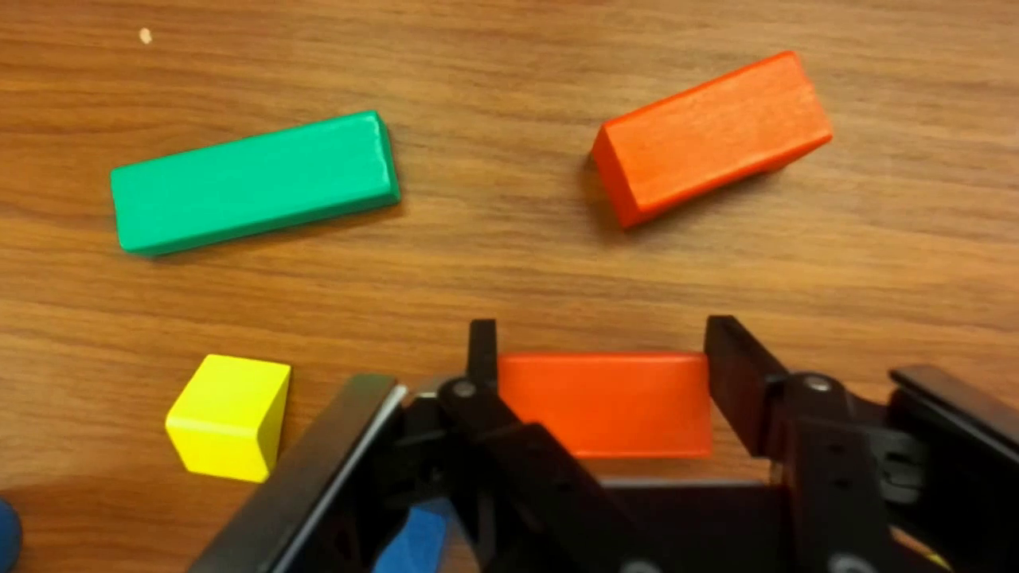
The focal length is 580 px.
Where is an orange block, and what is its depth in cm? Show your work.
Pixel: (734, 128)
Edges: (691, 89), (728, 182)
Apparent size = sqrt((728 - 691)^2 + (182 - 89)^2) = 100 px
True size: about 3.0 cm
Distance from the camera = focal length * true size / apparent size = 580 * 3.0 / 100 = 17.4 cm
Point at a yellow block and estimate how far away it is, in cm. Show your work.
Pixel: (224, 419)
Edges: (215, 475), (234, 358)
Apparent size = sqrt((234 - 215)^2 + (475 - 358)^2) = 119 px
True size: about 3.9 cm
Distance from the camera = focal length * true size / apparent size = 580 * 3.9 / 119 = 19.0 cm
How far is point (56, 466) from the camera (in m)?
0.21
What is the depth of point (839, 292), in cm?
20.2
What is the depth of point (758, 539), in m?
0.08
